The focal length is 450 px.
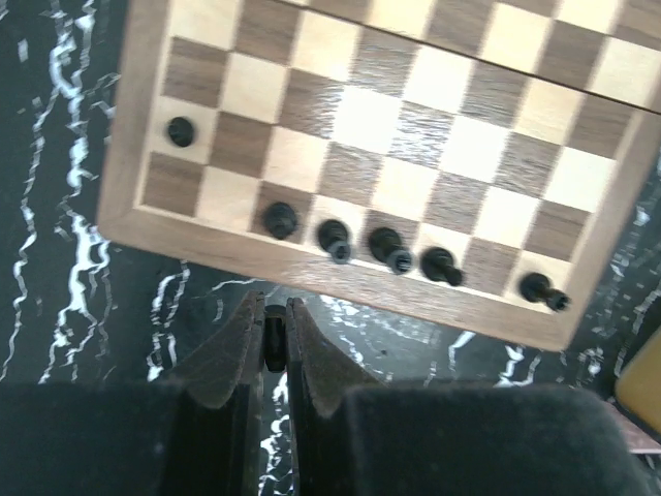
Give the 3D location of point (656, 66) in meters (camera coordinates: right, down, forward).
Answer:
(0.168, -0.094, 0.250)

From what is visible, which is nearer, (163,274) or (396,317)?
(163,274)

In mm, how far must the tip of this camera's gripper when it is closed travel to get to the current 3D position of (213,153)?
119

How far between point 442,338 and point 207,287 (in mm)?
158

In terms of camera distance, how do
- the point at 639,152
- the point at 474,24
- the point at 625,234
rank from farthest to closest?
the point at 625,234 > the point at 639,152 > the point at 474,24

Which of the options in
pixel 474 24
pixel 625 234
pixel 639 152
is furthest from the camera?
pixel 625 234

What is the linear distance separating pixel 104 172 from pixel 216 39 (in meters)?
0.091

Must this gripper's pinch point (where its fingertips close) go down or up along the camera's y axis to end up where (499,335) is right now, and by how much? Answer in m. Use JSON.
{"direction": "down", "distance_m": 0.033}

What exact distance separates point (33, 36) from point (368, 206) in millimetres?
210

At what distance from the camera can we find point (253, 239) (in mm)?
248

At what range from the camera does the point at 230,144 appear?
0.768 ft

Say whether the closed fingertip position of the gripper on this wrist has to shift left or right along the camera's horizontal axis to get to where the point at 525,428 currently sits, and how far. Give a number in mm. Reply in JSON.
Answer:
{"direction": "right", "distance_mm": 33}

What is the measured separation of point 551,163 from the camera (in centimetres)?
25.6

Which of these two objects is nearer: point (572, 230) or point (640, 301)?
point (572, 230)

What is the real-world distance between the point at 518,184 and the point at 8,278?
312 mm

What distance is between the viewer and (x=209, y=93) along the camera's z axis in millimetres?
227

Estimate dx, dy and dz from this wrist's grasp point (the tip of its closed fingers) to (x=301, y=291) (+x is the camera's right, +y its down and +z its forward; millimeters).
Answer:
(-1, 9, 137)

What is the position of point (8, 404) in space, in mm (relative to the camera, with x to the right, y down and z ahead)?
(-24, 12, 30)

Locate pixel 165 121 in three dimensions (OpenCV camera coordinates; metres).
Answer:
(-0.087, -0.067, 0.227)

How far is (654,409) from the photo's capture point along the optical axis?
11.57 inches

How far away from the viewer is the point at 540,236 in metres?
0.266

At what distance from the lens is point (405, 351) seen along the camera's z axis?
0.303m

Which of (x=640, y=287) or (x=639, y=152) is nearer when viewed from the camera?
(x=639, y=152)

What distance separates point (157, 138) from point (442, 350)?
0.222m

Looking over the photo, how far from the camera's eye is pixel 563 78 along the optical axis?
0.245m

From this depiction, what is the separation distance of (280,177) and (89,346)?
0.172 meters

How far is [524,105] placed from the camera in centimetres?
24.7
